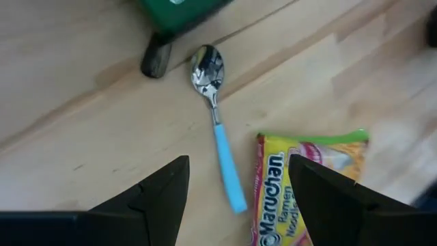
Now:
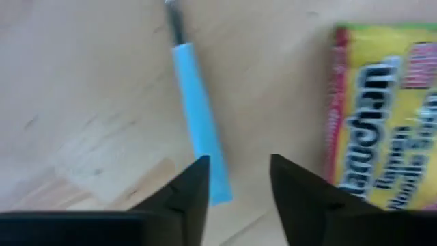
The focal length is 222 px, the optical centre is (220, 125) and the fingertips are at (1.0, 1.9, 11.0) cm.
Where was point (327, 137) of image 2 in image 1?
[254, 191]
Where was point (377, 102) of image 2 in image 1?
[275, 172]
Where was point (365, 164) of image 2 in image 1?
[272, 207]
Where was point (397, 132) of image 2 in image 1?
[286, 189]
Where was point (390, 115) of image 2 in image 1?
[281, 180]
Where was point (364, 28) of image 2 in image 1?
[269, 136]
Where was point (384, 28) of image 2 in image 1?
[278, 137]
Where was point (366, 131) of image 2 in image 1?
[272, 188]
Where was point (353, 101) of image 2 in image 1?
[266, 171]
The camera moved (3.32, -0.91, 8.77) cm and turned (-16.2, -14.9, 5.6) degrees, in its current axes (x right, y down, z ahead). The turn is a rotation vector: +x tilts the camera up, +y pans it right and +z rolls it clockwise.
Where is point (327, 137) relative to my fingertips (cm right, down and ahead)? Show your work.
Match in image 1: (254, 191)
Lens distortion: small, but there's too little parallax to triangulate reliably
Depth ≈ 12.7 cm
Right of the camera = (x − centre x) × depth / focal length = (327 − 220) × 12.7 / 222 = 6.1 cm
Down from the camera = (y − centre y) × depth / focal length = (137 − 125) × 12.7 / 222 = 0.7 cm
From the fingertips = (right, down, depth) − fingertips = (6.1, 0.7, 12.7) − (1.0, 1.9, 11.0) = (5.1, -1.2, 1.7) cm
Between the fingers? no
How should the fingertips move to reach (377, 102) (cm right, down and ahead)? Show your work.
Match in image 1: (275, 172)
Lens distortion: small
With the camera's turn undone = (275, 172) rotated by (16.2, 14.9, -5.6) degrees = (342, 101)
Parallax in x = 342 − 377 = -35 px
Pixels from centre = 342 − 220 = 122 px
Depth = (focal length × move right − pixels from centre × move ahead) / parallax = (222 × 3.32 − 122 × 8.77) / (-35) = (737.04 − 1069.94) / (-35) = -332.9 / (-35) = 9.5 cm
Right of the camera = (x − centre x) × depth / focal length = (377 − 220) × 9.5 / 222 = 6.7 cm
Down from the camera = (y − centre y) × depth / focal length = (102 − 125) × 9.5 / 222 = -1.0 cm
From the fingertips = (right, down, depth) − fingertips = (6.7, -1.0, 9.5) − (1.0, 1.9, 11.0) = (5.7, -2.9, -1.5) cm
Between the fingers? no
